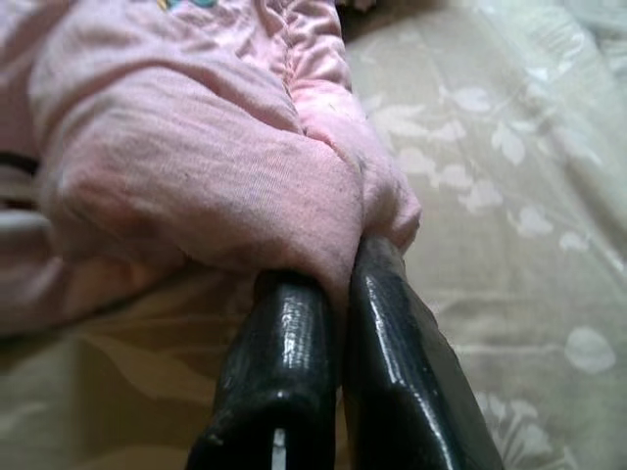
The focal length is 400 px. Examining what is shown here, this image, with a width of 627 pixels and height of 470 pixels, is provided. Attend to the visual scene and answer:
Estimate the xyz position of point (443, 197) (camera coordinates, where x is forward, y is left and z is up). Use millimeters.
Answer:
(234, -81, 21)

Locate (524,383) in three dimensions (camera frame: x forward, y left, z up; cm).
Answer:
(16.9, -9.5, -6.7)

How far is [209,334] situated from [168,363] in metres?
0.02

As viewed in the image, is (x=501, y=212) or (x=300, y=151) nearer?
(x=300, y=151)

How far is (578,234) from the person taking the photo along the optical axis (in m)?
0.21

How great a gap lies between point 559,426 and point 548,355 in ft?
0.10

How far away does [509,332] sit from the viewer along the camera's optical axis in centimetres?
18.2

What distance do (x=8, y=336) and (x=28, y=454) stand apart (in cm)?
5.3

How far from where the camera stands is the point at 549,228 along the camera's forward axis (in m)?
0.22

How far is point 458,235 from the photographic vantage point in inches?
8.54

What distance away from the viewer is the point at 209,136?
0.08m

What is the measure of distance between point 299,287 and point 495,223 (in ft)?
0.63

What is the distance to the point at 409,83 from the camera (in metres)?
0.30

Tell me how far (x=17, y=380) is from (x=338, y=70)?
24.2cm

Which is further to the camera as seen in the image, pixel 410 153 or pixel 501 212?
pixel 410 153

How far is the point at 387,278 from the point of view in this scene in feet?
0.22

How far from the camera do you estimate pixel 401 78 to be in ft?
1.01

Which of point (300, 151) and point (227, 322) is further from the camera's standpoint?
point (227, 322)

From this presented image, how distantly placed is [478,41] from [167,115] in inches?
13.29

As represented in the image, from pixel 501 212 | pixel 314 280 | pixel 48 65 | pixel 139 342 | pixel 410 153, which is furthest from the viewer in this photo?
pixel 410 153

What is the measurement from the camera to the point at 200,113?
3.66 inches

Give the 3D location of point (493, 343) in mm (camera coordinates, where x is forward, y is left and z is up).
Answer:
(180, -86, -52)

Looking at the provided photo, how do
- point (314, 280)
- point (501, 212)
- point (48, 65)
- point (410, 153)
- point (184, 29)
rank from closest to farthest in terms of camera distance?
point (314, 280)
point (48, 65)
point (184, 29)
point (501, 212)
point (410, 153)
